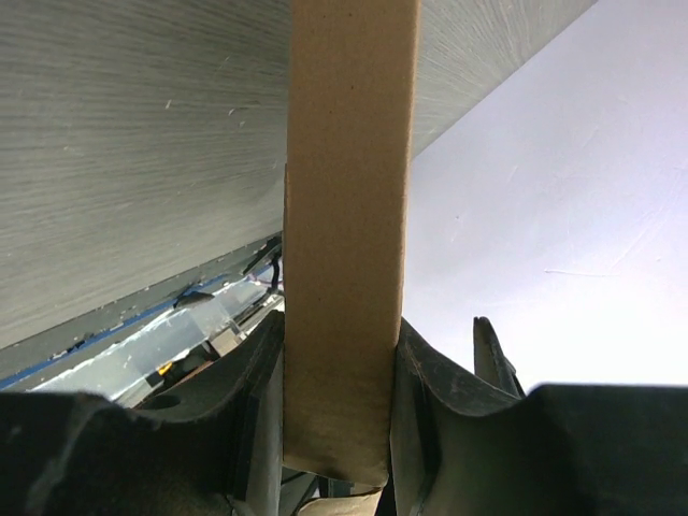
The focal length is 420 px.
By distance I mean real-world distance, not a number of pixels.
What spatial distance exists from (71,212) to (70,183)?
2.0cm

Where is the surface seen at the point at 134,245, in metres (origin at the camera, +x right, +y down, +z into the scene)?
(-0.109, -0.008, 0.218)

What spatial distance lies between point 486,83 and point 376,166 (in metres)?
0.54

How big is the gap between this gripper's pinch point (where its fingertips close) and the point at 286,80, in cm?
9.8

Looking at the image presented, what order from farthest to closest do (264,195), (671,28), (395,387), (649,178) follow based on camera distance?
(649,178) → (671,28) → (264,195) → (395,387)

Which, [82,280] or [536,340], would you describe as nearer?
[82,280]

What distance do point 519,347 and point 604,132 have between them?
398 millimetres

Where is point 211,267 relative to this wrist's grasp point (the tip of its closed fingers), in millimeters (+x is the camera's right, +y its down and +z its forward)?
(-120, -12, 238)

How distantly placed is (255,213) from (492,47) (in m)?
0.27

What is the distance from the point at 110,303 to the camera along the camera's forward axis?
0.905 ft

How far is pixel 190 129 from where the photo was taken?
15.6 centimetres

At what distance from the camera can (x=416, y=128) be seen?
1.622 ft

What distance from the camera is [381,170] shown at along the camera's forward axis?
10.3 cm

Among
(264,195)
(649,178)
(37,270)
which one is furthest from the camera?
(649,178)

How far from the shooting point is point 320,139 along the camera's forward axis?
0.10 metres

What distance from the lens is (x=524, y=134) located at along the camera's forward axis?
2.222 feet

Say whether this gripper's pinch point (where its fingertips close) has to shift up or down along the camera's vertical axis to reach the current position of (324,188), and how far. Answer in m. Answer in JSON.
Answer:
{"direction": "up", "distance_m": 0.036}

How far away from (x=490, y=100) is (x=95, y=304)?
2.097ft

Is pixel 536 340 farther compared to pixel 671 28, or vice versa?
pixel 536 340

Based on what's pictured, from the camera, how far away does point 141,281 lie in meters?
0.28

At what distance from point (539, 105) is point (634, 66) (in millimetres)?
131

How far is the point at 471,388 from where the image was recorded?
73 mm

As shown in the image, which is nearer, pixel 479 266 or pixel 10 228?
pixel 10 228

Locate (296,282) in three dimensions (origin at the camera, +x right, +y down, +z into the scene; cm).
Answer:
(-1.3, 0.6, 11.3)

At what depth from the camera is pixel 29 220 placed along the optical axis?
137 millimetres

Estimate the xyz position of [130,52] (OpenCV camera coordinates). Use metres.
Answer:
(-0.054, -0.052, 0.104)

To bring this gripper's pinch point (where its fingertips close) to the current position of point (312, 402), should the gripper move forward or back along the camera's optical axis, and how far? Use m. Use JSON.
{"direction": "back", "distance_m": 0.027}
